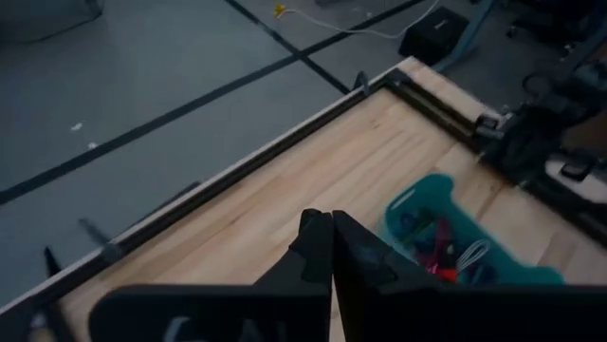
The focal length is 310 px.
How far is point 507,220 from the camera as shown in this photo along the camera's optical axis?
670 millimetres

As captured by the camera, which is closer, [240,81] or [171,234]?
[171,234]

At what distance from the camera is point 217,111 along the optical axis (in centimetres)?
183.1

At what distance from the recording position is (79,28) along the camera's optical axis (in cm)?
208.4

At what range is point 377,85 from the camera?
0.844 meters

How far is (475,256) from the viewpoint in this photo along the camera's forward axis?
55.9 cm

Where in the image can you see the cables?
(467,256)

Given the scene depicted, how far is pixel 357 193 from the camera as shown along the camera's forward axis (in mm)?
657

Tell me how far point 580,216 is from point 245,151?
1.411 meters

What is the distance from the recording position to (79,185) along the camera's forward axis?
1.471m

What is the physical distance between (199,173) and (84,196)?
53.1 cm

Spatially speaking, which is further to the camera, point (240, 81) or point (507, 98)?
point (507, 98)

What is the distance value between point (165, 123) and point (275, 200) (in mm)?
1373

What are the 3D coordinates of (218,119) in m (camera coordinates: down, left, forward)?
(-0.321, 0.512, 1.800)

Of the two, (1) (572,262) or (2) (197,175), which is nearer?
(1) (572,262)

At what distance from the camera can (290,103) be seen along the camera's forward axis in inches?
76.86

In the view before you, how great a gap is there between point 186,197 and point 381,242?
561mm

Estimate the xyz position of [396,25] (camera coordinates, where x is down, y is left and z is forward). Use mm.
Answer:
(-1302, -798, 2673)
